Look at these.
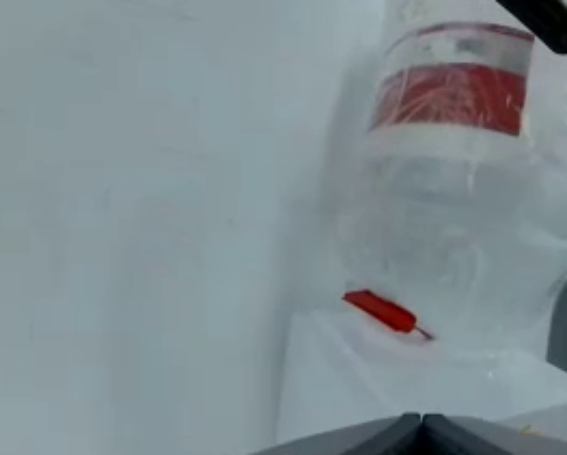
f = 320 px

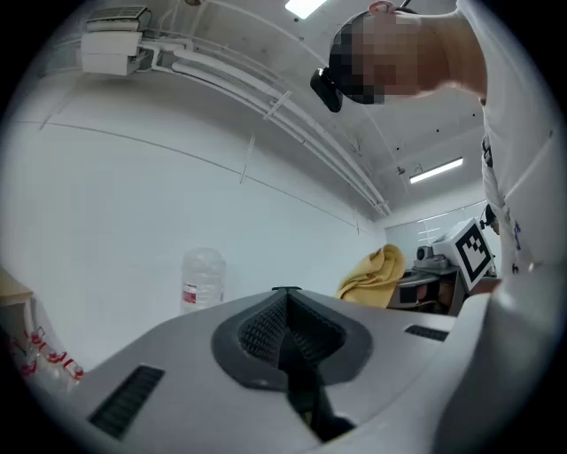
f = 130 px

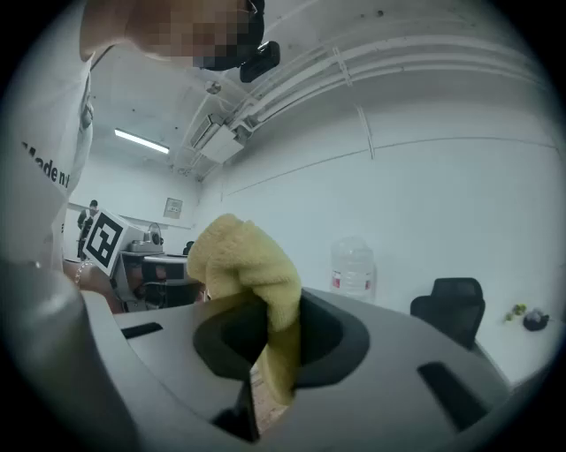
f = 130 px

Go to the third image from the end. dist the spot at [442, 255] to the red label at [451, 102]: 12.5 cm.
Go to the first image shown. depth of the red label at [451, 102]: 22.6 cm.
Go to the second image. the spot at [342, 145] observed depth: 193.5 cm.
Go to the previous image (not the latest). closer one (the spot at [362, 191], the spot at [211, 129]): The spot at [211, 129].
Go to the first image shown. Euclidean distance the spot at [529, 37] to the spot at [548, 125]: 7.8 cm.
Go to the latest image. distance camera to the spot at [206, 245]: 8.8 cm.
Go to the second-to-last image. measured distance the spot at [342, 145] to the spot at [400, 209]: 270.1 cm.
